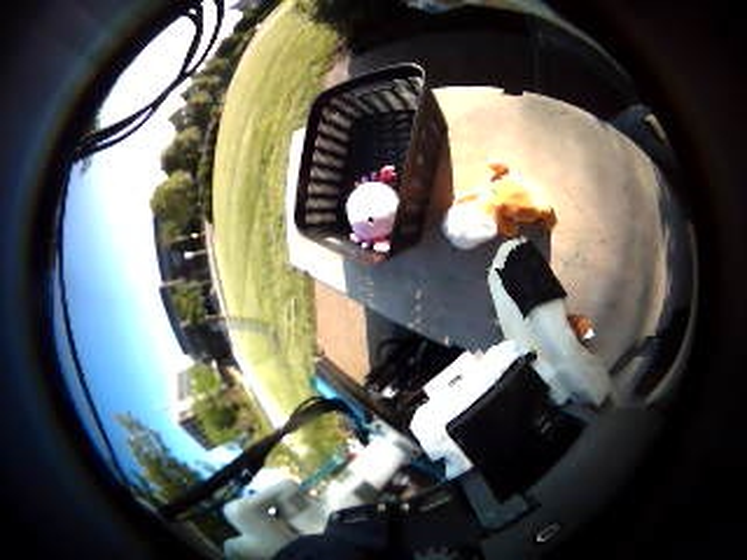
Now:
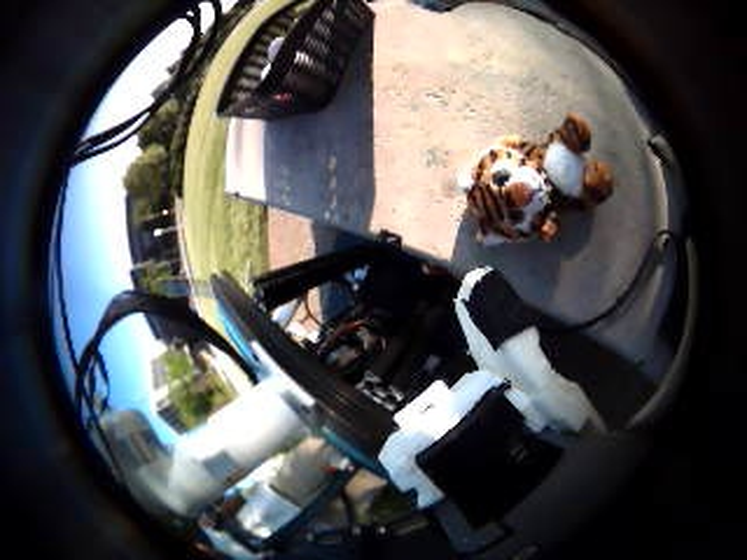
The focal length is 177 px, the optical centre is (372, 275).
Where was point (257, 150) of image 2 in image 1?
hidden
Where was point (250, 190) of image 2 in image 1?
[327, 278]
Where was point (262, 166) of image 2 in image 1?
[341, 266]
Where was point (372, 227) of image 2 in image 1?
[447, 341]
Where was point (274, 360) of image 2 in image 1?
[395, 430]
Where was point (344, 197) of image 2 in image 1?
[427, 319]
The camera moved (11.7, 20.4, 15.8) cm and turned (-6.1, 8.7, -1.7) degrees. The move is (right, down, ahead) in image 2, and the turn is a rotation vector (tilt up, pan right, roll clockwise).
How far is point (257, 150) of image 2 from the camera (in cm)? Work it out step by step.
Match in image 1: hidden, so can't triangulate
Depth by eye ≈ 37.8 cm
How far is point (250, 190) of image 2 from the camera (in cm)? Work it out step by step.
Match in image 1: (327, 278)
Lens distortion: too large to triangulate
Depth by eye ≈ 44.9 cm
